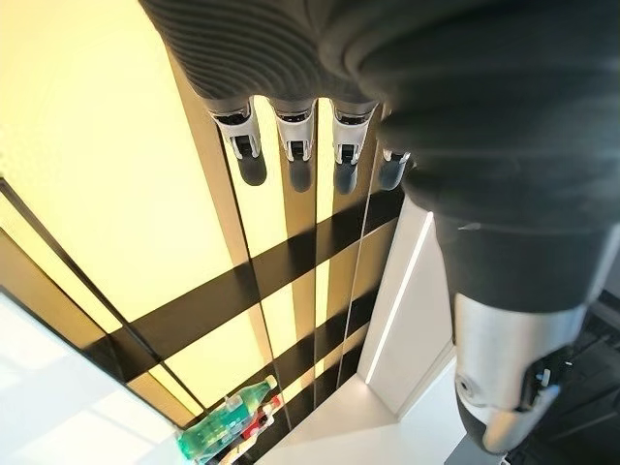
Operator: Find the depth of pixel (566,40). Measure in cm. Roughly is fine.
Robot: Roughly 5 centimetres.
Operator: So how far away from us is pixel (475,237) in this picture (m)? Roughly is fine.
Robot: That's 0.08 metres.
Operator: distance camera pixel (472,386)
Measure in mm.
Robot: Maybe 120 millimetres.
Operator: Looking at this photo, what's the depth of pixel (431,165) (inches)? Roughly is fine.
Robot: Looks like 3 inches.
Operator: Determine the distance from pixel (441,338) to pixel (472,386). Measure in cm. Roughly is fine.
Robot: Approximately 89 centimetres.
